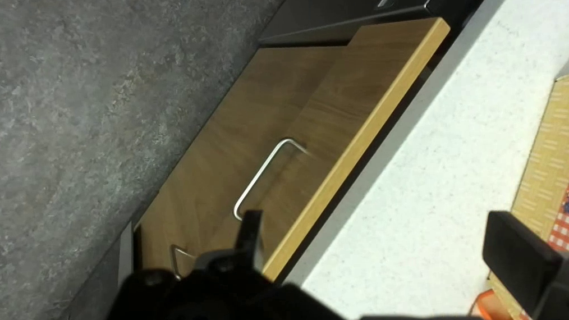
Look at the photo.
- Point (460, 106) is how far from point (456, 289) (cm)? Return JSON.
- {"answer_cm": 19.5}
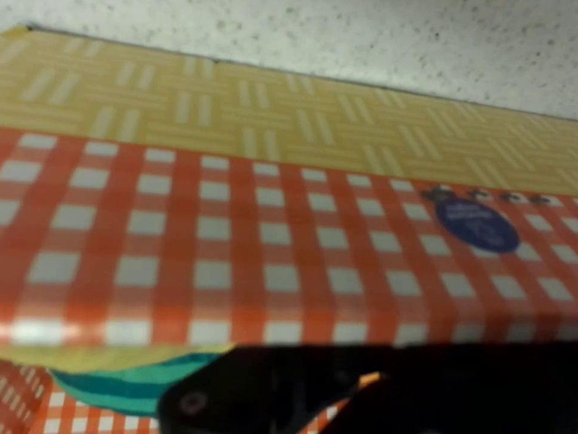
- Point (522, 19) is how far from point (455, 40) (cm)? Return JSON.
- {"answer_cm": 2.1}
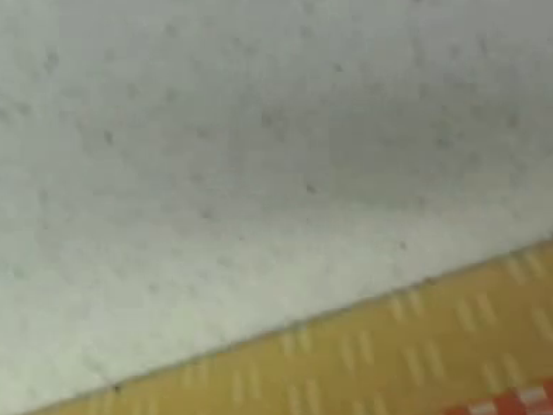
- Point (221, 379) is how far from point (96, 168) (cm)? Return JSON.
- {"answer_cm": 7.3}
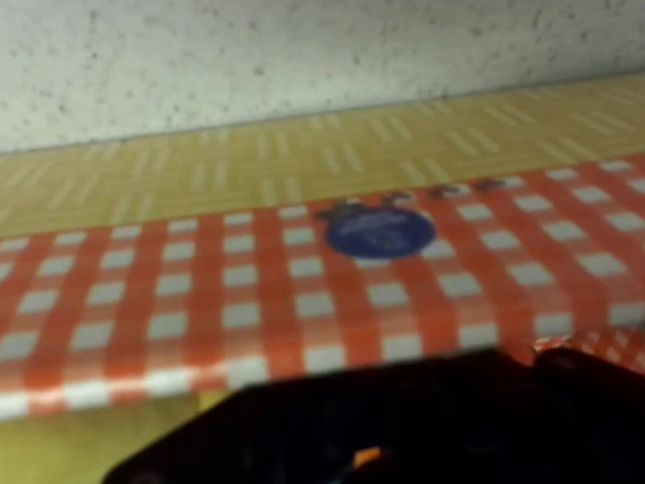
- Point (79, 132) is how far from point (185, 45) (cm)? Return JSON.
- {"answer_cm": 4.0}
